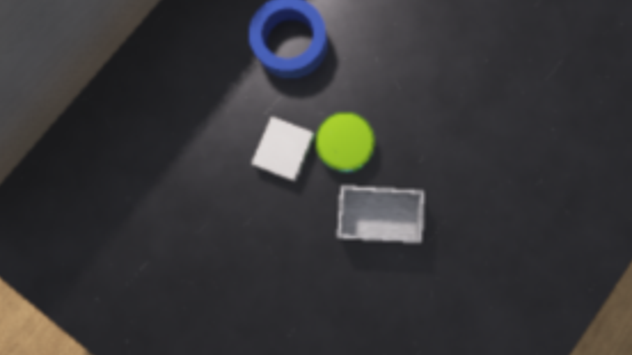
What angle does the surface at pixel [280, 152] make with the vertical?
90 degrees.

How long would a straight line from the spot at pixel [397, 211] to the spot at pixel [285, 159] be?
180 mm.

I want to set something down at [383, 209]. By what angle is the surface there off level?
0 degrees.

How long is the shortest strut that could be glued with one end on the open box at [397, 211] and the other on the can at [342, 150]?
25 mm.

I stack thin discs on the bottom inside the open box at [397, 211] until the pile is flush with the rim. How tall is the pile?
54 mm.

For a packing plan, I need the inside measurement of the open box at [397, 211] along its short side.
62 mm.

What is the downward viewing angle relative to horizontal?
83 degrees.

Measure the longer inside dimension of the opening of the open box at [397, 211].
107 mm.

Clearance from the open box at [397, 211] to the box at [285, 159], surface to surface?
68 mm.

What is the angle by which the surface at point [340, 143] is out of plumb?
90 degrees.

